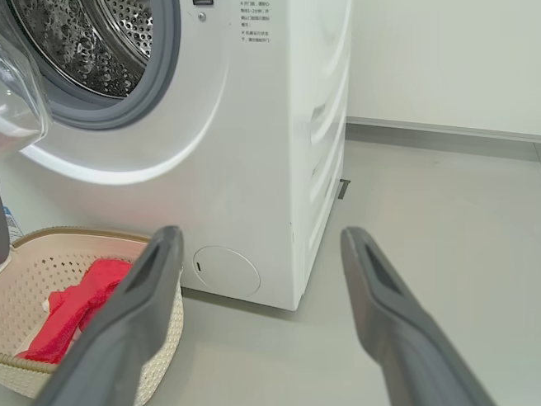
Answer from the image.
Q1. Depth estimate for the clothes at 81,305, please. In cm, please. Digits only.
A1. 47.1

Q2. Give me the depth of the surface at 296,32. In cm, please. Digits only.
A2. 39.4

Q3. Is the surface at 345,217 further back in the scene than the surface at 400,115? True or false?
A3. False.

Q4. Between the surface at 484,39 and the surface at 430,257, which is further from where the shot was taken?
A4. surface at 484,39

